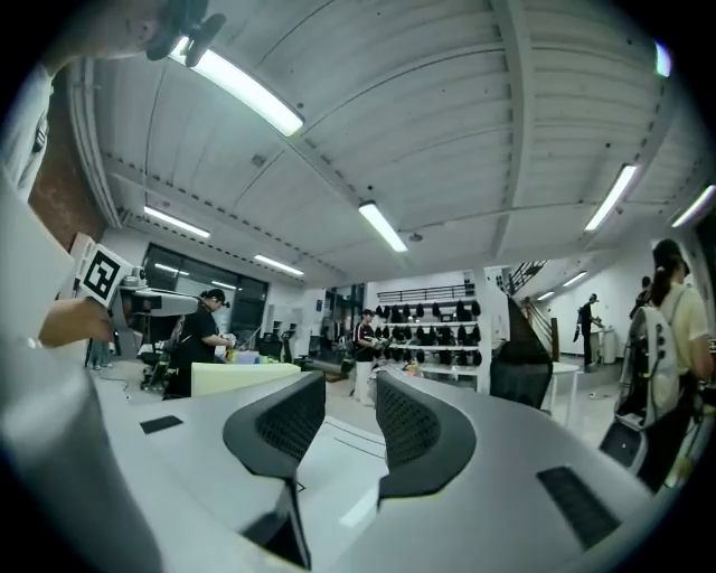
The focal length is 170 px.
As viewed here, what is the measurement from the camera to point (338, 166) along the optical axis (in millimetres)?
1623

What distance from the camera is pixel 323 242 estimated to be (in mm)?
3243

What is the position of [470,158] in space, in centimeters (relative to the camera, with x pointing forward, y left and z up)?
(129.1, -120.8, 134.1)

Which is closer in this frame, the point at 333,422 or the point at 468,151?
the point at 333,422

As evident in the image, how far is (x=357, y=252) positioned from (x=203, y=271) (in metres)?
4.057

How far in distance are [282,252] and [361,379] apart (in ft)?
9.313

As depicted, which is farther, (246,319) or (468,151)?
(246,319)

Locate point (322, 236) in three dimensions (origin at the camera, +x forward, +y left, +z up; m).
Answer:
(3.058, 0.590, 0.947)

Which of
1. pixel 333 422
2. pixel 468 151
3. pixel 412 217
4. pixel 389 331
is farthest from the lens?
pixel 389 331

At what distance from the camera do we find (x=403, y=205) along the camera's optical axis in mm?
2148

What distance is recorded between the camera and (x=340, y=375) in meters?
3.905

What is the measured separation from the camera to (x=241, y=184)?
1795mm

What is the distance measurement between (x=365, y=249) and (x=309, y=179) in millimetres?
1840

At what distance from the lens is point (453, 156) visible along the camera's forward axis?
1.323 m

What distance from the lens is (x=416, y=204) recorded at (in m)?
2.090

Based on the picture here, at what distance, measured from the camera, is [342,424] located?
2.068 feet

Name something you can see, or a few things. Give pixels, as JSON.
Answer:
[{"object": "block", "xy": [256, 376]}]

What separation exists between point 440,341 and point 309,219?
3.070 meters
